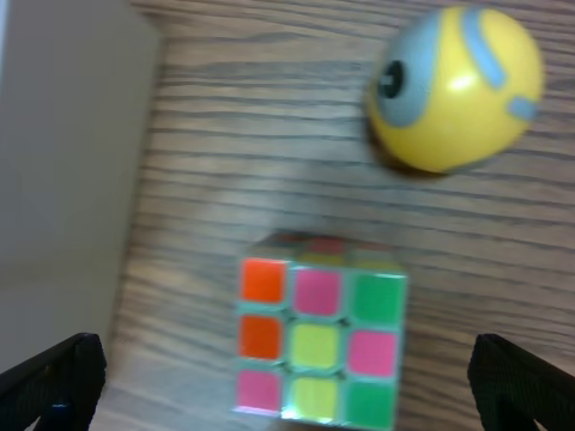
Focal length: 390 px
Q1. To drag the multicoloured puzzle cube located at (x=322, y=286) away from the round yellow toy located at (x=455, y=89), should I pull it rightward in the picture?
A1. no

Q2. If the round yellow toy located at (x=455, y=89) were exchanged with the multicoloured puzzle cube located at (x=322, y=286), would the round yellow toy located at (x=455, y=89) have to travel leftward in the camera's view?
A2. yes

